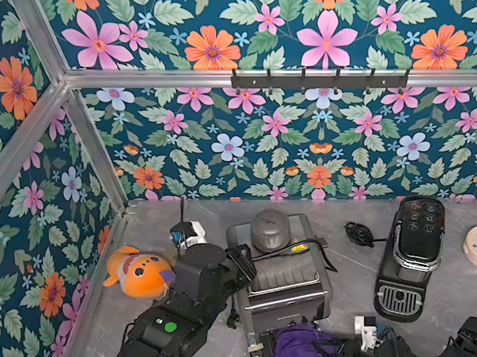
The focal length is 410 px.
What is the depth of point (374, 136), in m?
1.100
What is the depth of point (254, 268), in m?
0.699
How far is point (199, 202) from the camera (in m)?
1.244
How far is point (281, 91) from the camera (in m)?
0.998
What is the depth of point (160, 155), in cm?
114.1
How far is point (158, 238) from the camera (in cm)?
114.7
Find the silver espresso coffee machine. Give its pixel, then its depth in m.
(292, 286), 0.701 m
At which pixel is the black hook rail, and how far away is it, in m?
(268, 82), 0.939 m
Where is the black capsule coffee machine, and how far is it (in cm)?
(413, 256), 82.2 cm
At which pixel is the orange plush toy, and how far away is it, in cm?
(138, 274), 95.4 cm
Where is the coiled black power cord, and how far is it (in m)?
(358, 233), 1.088 m
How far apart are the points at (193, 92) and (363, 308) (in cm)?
66.6
